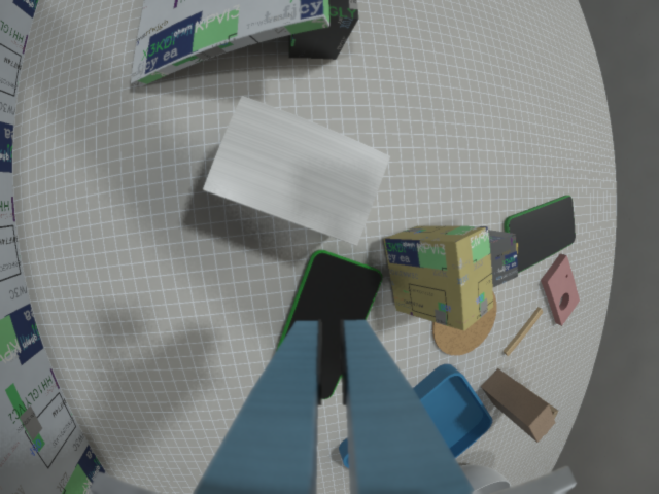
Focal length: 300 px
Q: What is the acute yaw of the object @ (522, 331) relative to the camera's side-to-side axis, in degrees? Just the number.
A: 43
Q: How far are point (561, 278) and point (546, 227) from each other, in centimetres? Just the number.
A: 8
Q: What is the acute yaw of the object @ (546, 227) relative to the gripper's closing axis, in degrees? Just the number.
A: 14
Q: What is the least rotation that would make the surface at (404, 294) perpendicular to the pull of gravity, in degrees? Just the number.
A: 71
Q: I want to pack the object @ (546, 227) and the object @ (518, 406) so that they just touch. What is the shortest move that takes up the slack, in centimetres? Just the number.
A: 13
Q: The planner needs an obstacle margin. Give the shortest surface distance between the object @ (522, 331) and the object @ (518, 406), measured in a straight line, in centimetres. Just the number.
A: 2
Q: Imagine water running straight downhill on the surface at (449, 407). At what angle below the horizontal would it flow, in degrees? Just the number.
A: 0
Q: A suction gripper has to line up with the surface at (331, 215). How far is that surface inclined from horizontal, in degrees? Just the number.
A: 0
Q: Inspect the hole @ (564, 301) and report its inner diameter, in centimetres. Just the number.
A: 3
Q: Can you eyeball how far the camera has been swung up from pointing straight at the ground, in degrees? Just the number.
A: 14
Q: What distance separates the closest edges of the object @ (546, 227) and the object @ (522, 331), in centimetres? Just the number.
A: 7
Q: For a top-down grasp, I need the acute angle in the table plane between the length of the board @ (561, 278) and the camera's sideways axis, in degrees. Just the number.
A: 51
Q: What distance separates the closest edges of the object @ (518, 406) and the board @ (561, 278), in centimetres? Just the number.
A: 12
